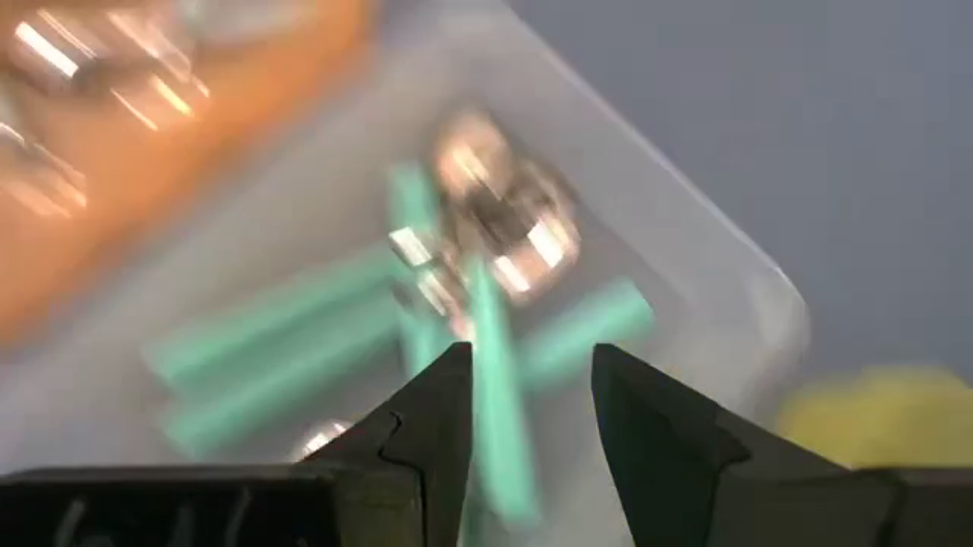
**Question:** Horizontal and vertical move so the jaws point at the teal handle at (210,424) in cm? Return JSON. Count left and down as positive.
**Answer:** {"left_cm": 13.0, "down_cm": 7.4}

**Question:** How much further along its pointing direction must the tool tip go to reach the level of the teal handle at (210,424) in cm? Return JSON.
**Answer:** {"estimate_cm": 7.8}

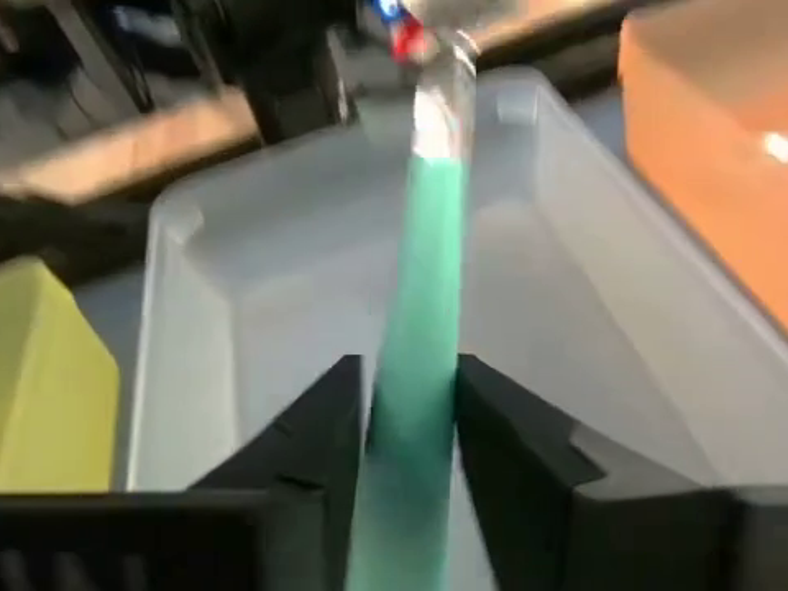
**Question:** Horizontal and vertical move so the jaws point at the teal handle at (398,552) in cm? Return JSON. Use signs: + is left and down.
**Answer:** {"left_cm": 0.6, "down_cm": 1.5}

